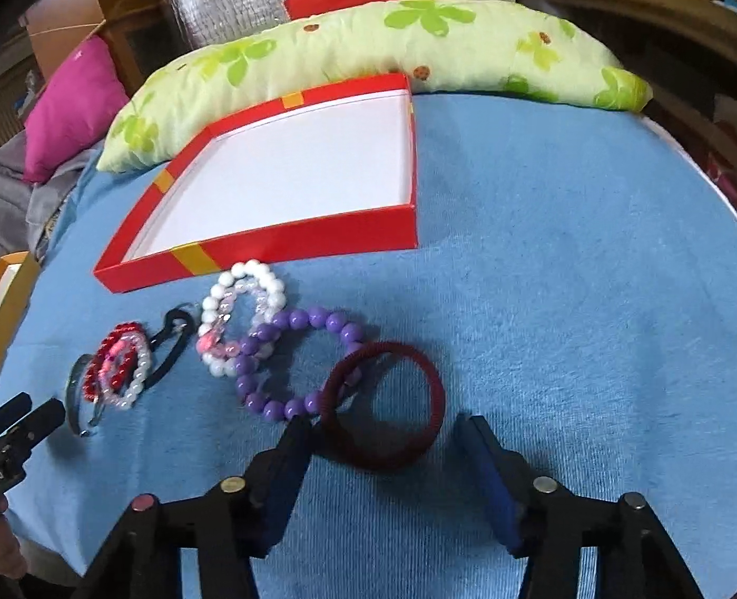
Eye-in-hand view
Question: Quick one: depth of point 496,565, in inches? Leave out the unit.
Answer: 3.3

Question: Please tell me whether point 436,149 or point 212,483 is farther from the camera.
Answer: point 436,149

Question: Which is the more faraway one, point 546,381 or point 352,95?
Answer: point 352,95

